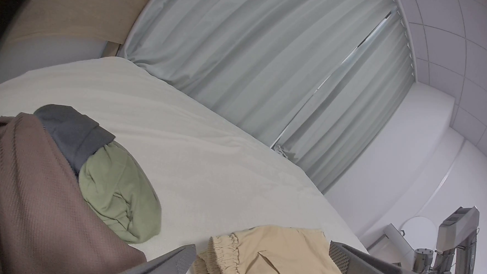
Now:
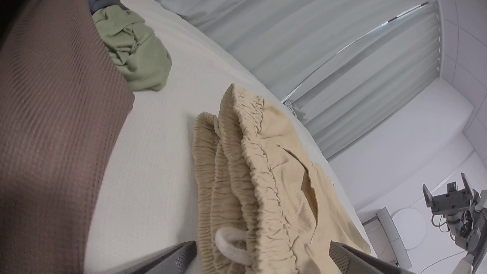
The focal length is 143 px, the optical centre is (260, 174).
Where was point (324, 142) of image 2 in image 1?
[318, 175]
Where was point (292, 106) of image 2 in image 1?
[282, 148]
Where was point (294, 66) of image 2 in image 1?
[277, 113]
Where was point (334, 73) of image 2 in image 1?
[315, 111]
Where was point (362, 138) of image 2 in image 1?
[354, 162]
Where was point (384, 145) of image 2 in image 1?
[377, 163]
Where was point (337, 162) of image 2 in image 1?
[334, 191]
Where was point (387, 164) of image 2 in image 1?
[383, 181]
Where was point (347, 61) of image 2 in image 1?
[326, 97]
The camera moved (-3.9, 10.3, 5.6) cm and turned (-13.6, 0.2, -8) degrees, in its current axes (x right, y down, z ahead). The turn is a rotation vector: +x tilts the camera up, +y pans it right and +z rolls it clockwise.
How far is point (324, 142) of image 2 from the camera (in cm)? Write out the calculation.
Match in image 1: (318, 175)
Lens distortion: too large to triangulate
Depth ≈ 178.4 cm
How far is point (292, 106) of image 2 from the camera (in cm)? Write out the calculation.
Match in image 1: (282, 148)
Lens distortion: too large to triangulate
Depth ≈ 132.1 cm
